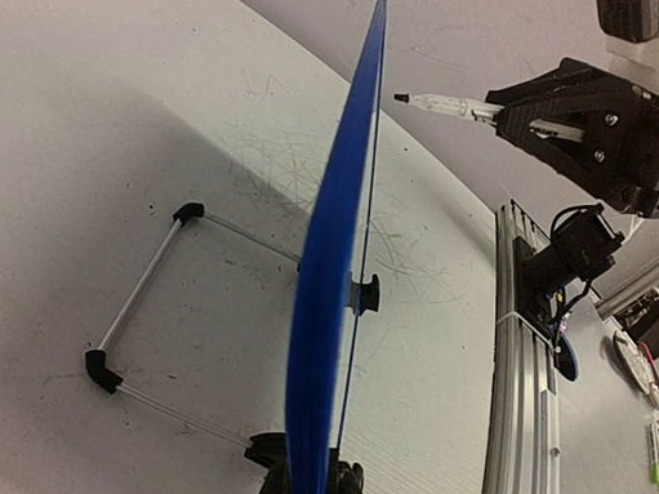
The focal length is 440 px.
distance from camera to the point at 54,247? Round it. Answer in a sentence.
Answer:
I'd say 0.23 m.
For this image, is the point at 475,249 less than 0.9 m away from the camera? True or false?
Answer:
true
Depth to the point at 449,325, please. Round it. Tell me briefly.
Answer:
About 0.43 m.
